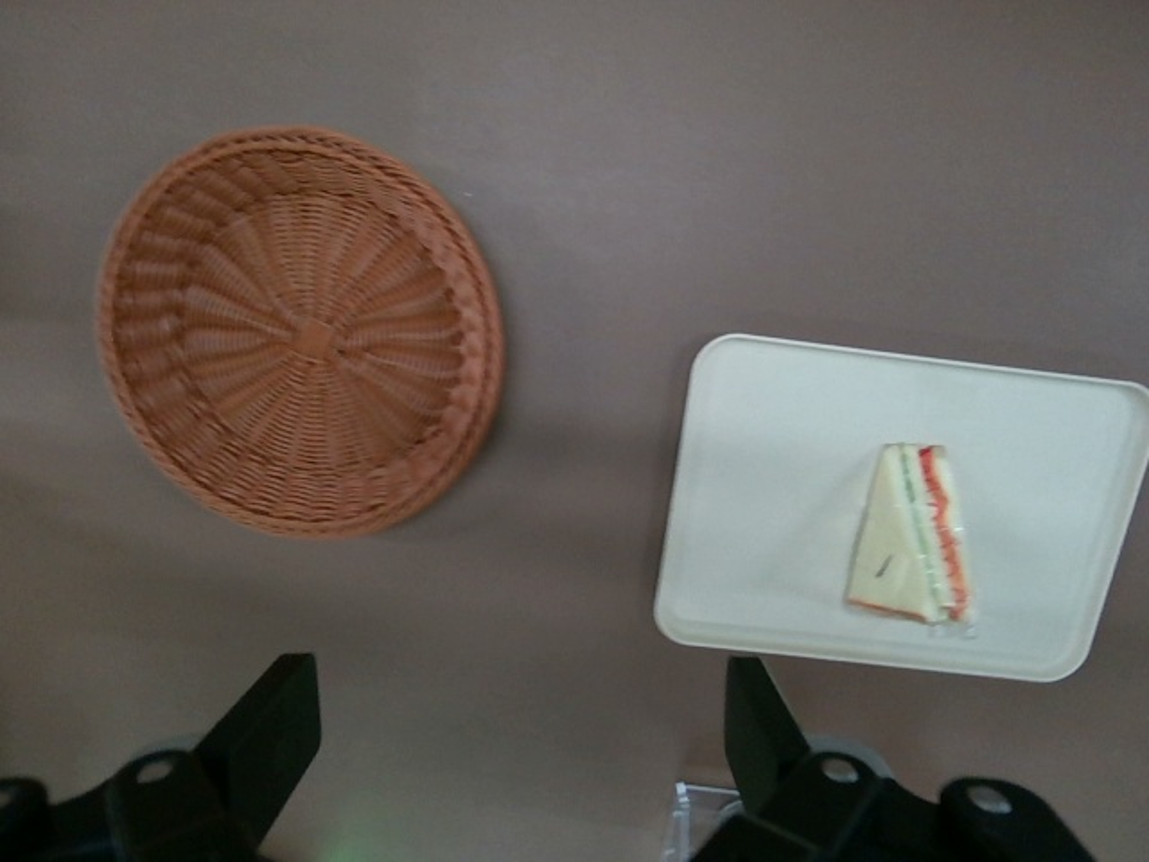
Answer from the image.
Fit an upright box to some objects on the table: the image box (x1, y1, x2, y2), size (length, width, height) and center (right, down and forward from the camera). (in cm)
- brown wicker basket: [99, 128, 503, 537], [28.2, 28.1, 5.9], [-19.6, -6.7, 52.5] cm

